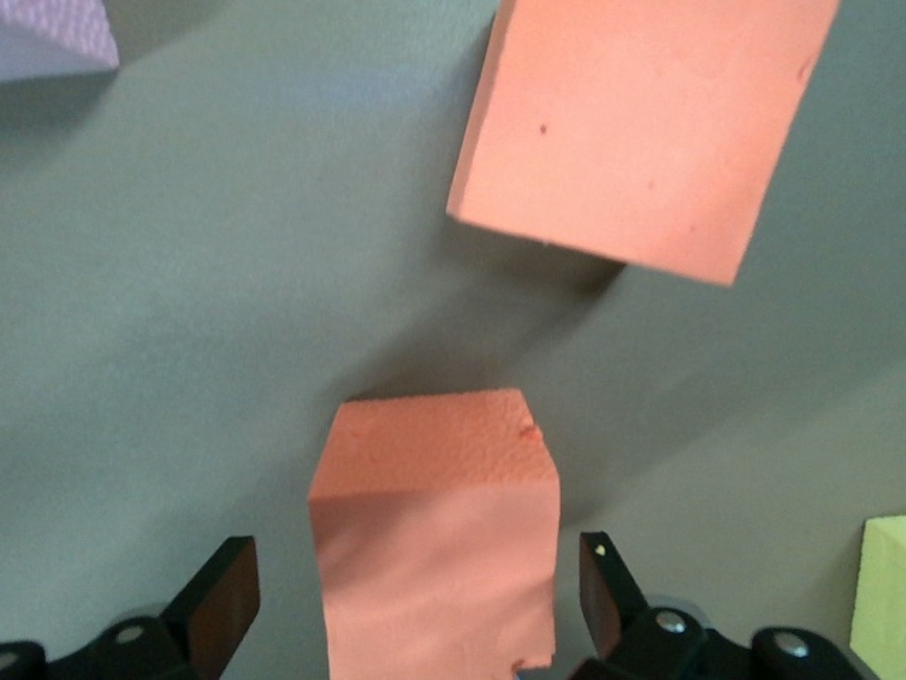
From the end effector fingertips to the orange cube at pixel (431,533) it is 3.8 cm.
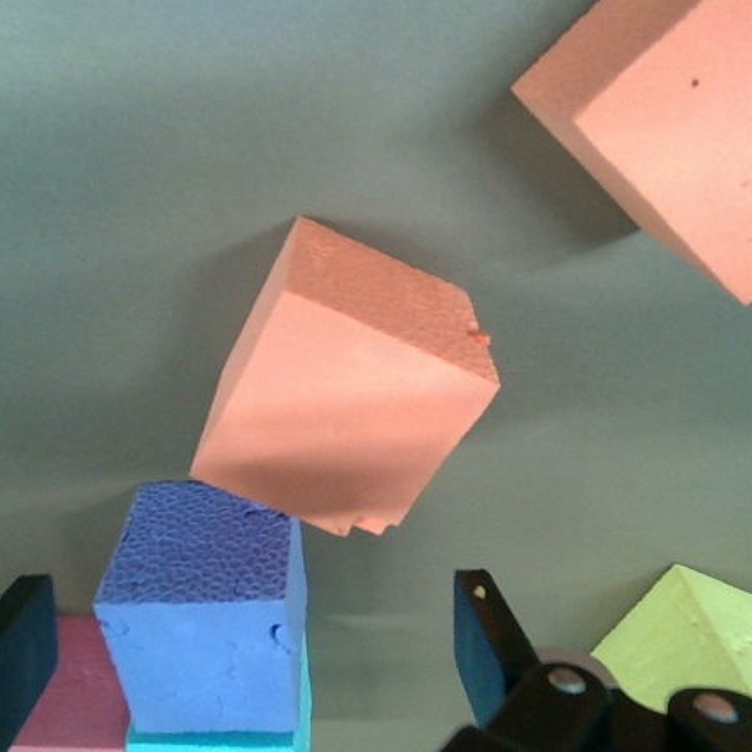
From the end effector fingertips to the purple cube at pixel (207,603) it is 4.7 cm.
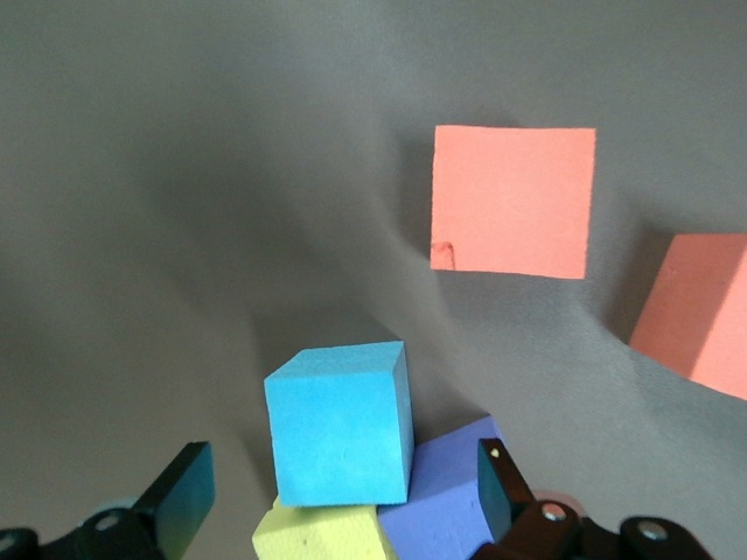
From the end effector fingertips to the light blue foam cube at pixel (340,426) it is 3.3 cm.
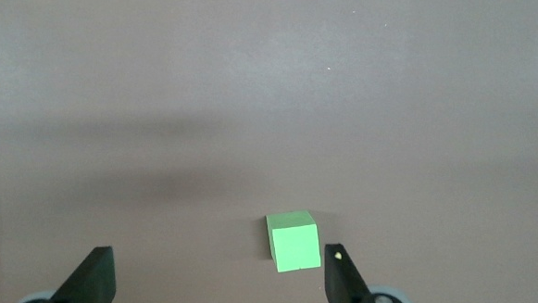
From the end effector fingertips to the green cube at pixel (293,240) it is 33.3 cm.
